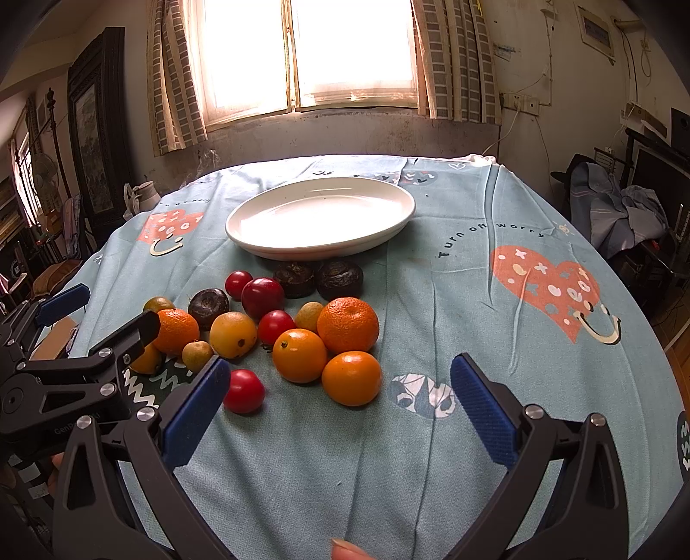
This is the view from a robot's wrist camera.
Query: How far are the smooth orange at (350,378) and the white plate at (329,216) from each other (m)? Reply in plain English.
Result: Between the smooth orange at (350,378) and the white plate at (329,216), the distance is 0.264 m.
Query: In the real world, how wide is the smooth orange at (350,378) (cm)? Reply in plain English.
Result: Edge to edge, the smooth orange at (350,378) spans 3.7 cm.
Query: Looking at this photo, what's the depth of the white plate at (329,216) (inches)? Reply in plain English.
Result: The camera is separated from the white plate at (329,216) by 14.4 in.
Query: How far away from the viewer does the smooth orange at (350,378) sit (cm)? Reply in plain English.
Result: The estimated depth of the smooth orange at (350,378) from the camera is 15.0 cm.
